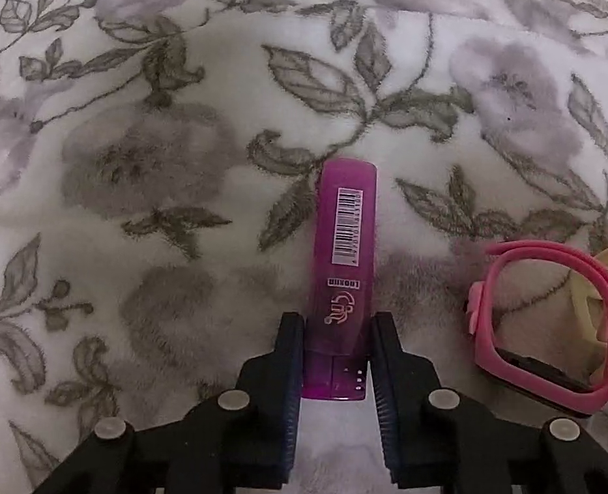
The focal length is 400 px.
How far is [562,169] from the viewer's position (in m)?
0.149

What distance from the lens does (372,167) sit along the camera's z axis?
5.44 inches

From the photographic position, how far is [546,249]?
0.112 meters

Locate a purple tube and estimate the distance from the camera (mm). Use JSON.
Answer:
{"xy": [343, 256], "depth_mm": 126}

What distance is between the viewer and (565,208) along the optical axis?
0.472 ft

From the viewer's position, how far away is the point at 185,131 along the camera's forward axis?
151 millimetres

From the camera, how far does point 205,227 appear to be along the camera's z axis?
139mm

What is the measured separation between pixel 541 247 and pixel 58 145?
7.61 inches

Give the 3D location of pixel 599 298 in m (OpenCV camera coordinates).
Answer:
(0.120, 0.023, 0.131)

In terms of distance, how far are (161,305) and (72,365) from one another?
4.3 cm

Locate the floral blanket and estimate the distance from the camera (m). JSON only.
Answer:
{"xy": [125, 165], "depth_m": 0.146}

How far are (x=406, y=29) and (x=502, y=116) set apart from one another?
6.2cm

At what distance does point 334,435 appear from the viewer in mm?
120

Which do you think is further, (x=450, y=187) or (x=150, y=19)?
(x=150, y=19)

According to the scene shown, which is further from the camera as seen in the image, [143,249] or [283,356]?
[143,249]

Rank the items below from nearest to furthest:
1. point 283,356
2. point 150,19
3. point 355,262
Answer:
point 283,356 → point 355,262 → point 150,19

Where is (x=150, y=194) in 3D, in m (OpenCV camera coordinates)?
(-0.058, -0.019, 0.143)

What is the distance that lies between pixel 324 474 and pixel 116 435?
7.4 cm

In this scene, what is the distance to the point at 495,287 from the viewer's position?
5.30 inches
